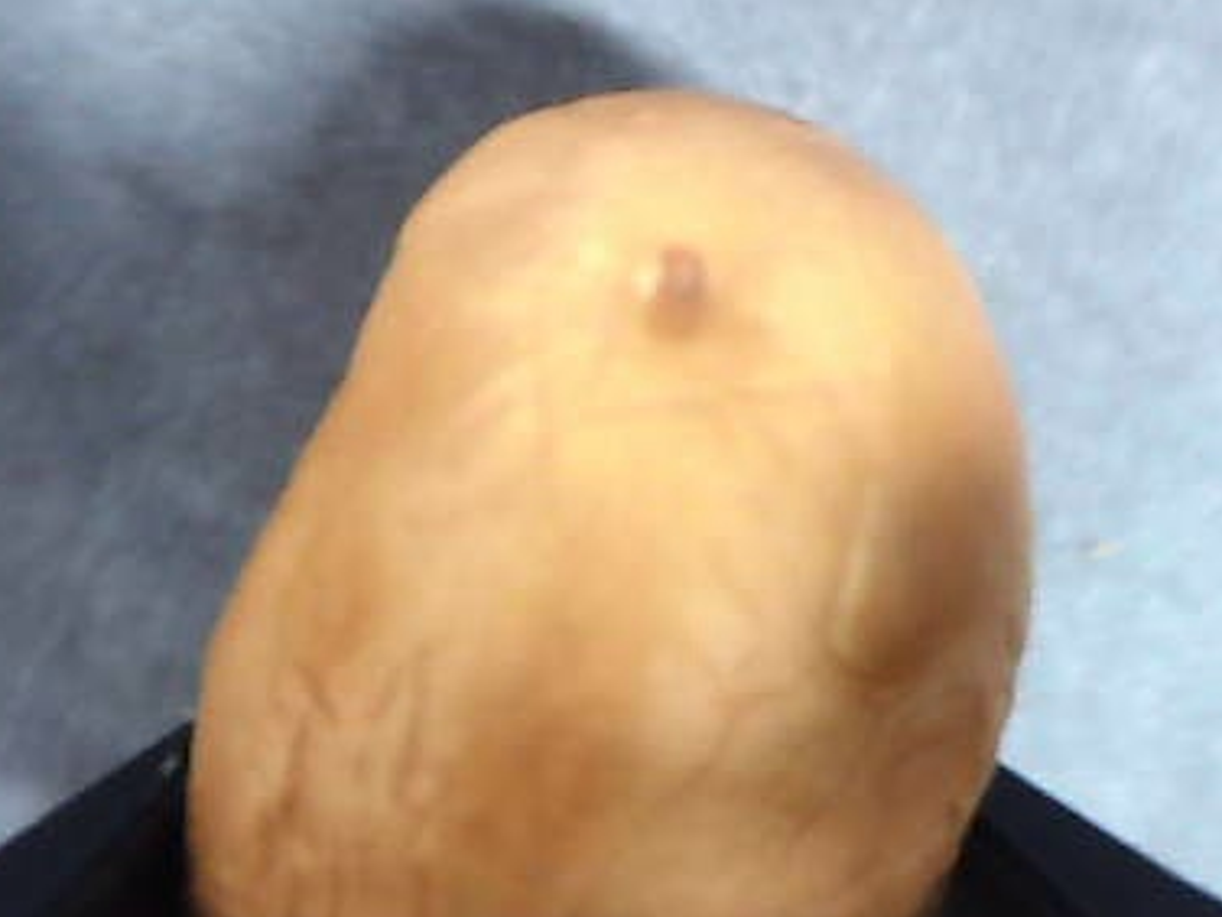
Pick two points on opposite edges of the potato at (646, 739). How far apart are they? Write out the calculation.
Real span ~ 5.0 cm
Edges: (253, 556), (943, 878)
Span in the image = sqrt((943 - 253)**2 + (878 - 556)**2) = 761 px
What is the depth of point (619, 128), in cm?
9.7
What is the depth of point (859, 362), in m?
0.089
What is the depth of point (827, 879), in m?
0.089
